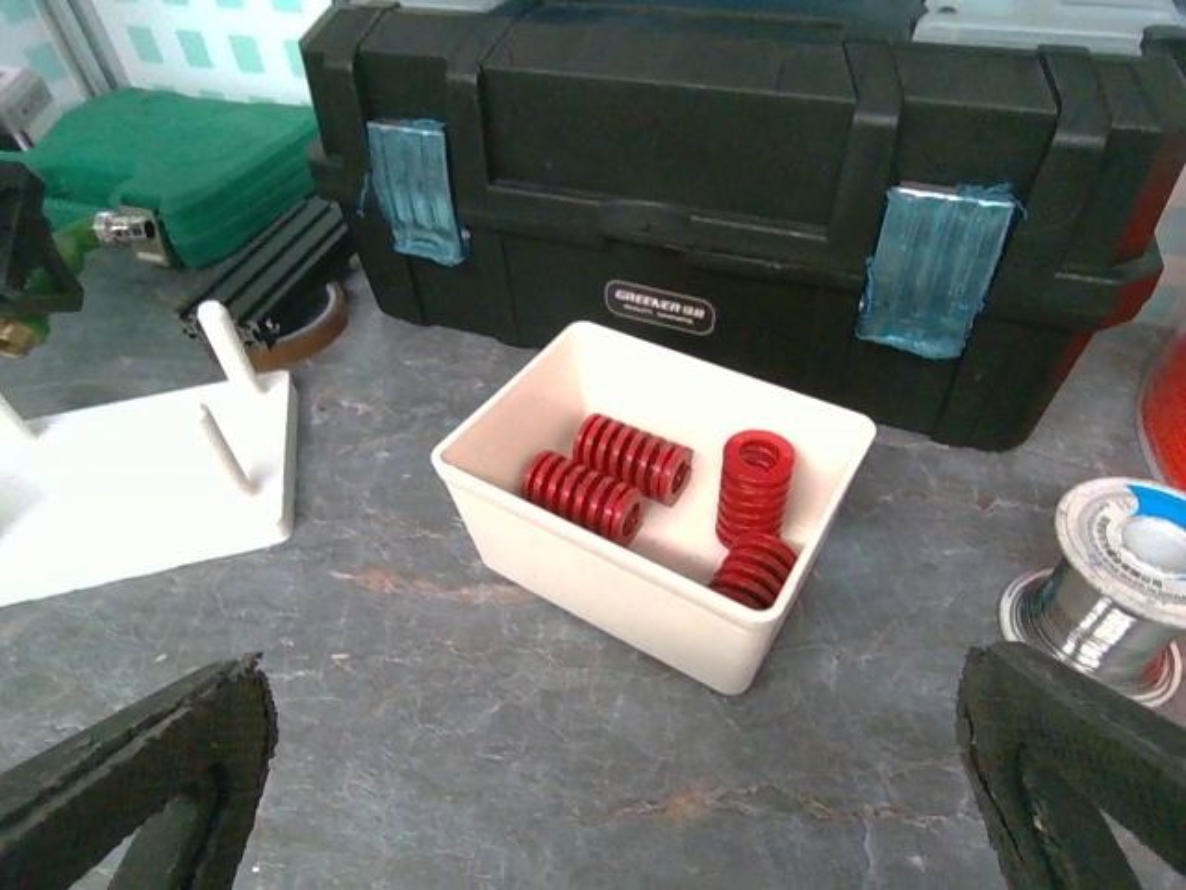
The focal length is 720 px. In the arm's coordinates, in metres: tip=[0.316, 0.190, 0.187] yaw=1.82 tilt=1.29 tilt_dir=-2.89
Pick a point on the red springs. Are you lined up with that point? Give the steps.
Red springs: pixel (612, 483)
Going straight down, the gripper lands: below the picture
Error right in the picture ≈ 0.004 m
Error up in the picture ≈ 0.173 m
Picture right, in the arm's axes = (cos(yaw), sin(yaw)) = (cos(1.82), sin(1.82)) = (-0.247, 0.969)
Picture up, in the arm's axes = (-sin(yaw), cos(yaw)) = (-0.969, -0.247)
Move = error right * picture right + error up * picture up = 0.004 * (-0.247, 0.969) + 0.173 * (-0.969, -0.247) = (-0.169, -0.039) m
New position = tip + move = (0.316, 0.190) + (-0.169, -0.039) = (0.147, 0.151) m
Distance to move = sqrt((-0.169)^2 + (-0.039)^2) = 0.173 m
Lined up (within 0.02 m)? 0.173 >= 0.02, so no
